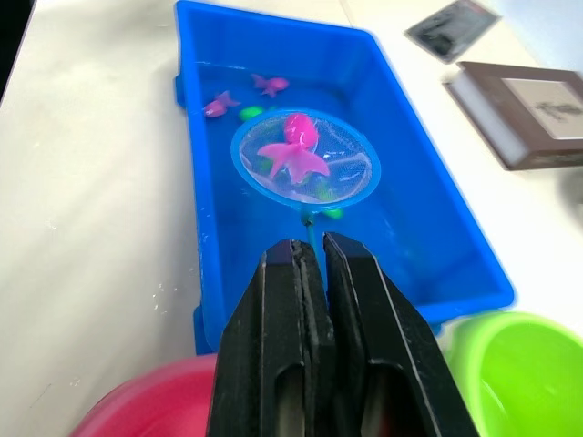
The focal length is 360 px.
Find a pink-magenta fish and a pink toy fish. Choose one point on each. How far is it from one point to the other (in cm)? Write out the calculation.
Pink-magenta fish: at (292, 154), depth ≈ 19.0 cm
Pink toy fish: at (278, 84), depth ≈ 36.2 cm
Gap in the image plane ≈ 10.2 cm
Depth gap = 36.2 - 19.0 = 17.2 cm
Distance = √(gap in the image plane² + depth gap²) = √(10.2² + 17.2²) = 20.0 cm
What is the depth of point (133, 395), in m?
0.164
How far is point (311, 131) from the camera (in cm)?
19.7
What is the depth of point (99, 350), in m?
0.222
